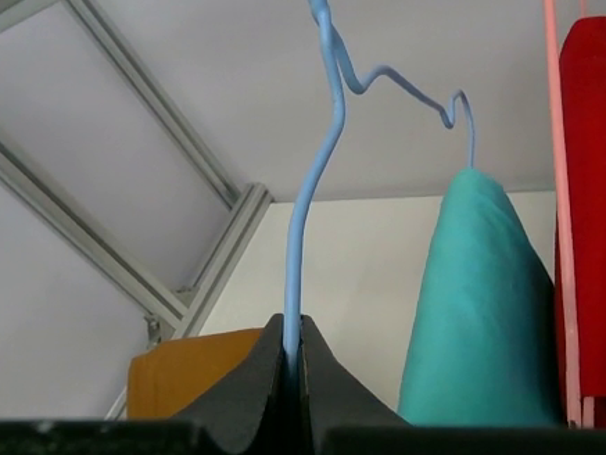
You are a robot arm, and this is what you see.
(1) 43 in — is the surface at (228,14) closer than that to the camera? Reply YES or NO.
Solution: YES.
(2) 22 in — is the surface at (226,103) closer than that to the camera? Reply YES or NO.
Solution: NO.
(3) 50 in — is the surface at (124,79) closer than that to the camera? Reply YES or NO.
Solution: YES.
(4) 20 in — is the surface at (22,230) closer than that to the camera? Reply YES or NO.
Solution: NO.
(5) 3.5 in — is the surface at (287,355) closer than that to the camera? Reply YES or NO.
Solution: NO.
